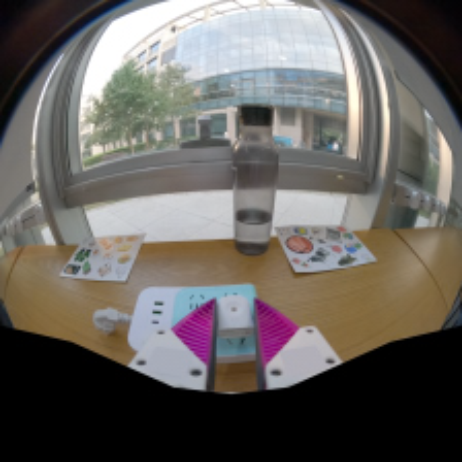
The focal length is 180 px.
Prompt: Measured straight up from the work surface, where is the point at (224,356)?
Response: 1.1 inches

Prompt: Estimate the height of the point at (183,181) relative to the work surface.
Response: 4.3 inches

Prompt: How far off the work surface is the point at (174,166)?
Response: 5.7 inches

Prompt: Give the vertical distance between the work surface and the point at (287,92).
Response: 12.8 inches

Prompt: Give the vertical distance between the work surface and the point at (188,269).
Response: 0.0 inches

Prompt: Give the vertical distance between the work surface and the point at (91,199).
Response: 3.9 inches

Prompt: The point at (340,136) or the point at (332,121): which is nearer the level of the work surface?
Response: the point at (340,136)

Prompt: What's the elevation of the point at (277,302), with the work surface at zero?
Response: 0.0 inches

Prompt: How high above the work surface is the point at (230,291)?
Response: 1.2 inches

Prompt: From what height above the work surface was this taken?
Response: 8.3 inches

